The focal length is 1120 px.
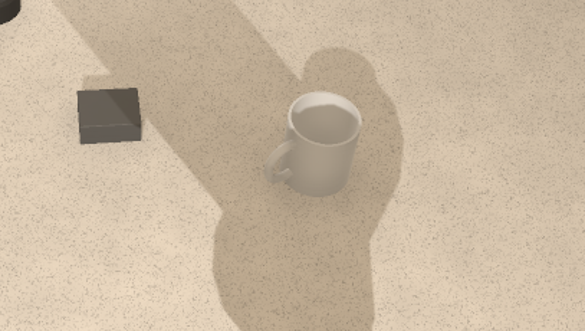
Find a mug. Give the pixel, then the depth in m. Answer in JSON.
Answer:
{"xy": [311, 159], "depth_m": 1.185}

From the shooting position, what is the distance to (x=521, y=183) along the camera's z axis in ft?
4.193

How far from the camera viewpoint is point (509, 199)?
1261 millimetres

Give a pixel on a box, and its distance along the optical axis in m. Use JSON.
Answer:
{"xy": [108, 115], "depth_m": 1.232}

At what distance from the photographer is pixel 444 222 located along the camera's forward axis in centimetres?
122.9

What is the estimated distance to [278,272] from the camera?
1.162 metres

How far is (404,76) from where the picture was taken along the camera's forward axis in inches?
53.82

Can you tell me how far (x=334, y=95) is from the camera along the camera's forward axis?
121.5 centimetres

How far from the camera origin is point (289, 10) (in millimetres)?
1420
